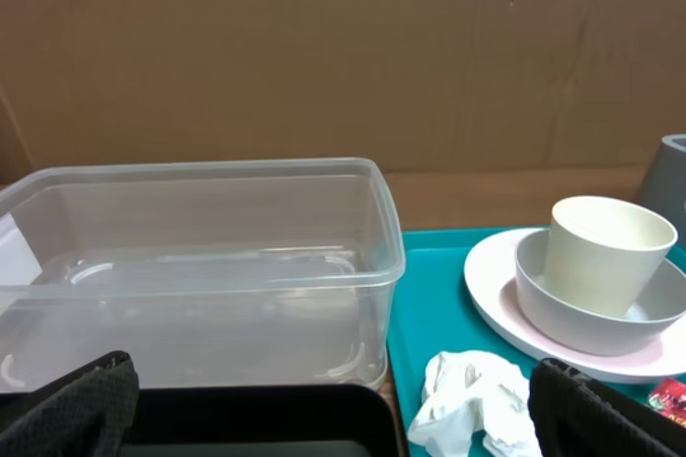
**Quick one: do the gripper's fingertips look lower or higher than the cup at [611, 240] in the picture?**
Lower.

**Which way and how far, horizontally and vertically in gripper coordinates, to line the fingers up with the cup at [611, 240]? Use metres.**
Right by 0.195 metres; down by 0.061 metres.

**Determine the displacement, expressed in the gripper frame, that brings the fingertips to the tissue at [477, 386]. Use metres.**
Right by 0.079 metres; down by 0.107 metres; forward by 0.096 metres.

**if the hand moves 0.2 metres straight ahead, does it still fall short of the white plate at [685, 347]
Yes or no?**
No.

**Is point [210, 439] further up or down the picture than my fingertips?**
Down.

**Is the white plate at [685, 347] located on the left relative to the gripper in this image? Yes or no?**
No.

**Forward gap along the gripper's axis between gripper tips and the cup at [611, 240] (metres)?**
0.185 metres.

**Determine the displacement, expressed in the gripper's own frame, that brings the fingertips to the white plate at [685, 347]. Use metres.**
Right by 0.249 metres; down by 0.130 metres; forward by 0.154 metres.

